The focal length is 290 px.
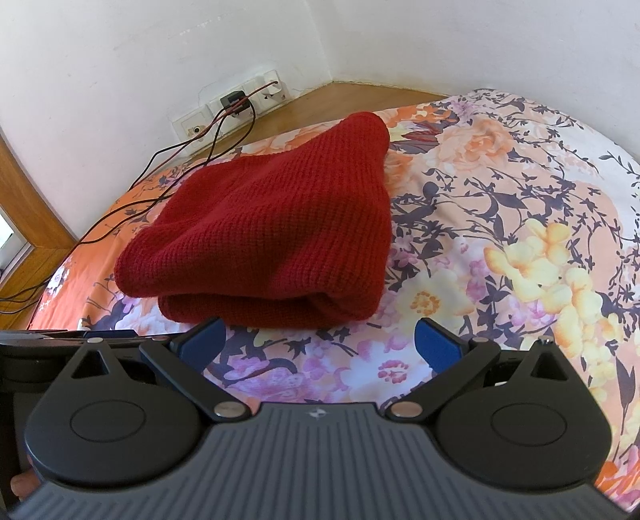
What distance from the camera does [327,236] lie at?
7.04 inches

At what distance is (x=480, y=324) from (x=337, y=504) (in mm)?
193

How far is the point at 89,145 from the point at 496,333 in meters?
0.73

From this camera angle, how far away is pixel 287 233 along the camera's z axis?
7.08 inches

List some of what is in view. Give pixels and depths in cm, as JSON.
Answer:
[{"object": "wooden ledge", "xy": [360, 95], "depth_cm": 58.6}, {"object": "sweater", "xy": [272, 239], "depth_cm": 18.1}]

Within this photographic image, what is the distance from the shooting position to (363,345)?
0.21 metres

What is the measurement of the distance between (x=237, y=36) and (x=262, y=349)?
653 mm

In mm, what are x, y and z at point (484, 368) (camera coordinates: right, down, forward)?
(47, 33, 71)

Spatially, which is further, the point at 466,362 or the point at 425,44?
the point at 425,44

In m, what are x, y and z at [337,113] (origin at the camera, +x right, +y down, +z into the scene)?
(0.035, -0.269, 0.545)

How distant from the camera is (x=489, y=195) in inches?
10.77

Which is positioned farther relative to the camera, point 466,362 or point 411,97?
point 411,97

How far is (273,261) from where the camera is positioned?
0.18m

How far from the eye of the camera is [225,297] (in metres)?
0.23

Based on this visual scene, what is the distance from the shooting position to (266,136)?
56.1 centimetres

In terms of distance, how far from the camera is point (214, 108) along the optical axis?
23.22 inches

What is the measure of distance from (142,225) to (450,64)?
614 millimetres

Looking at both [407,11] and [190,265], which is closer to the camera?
[190,265]
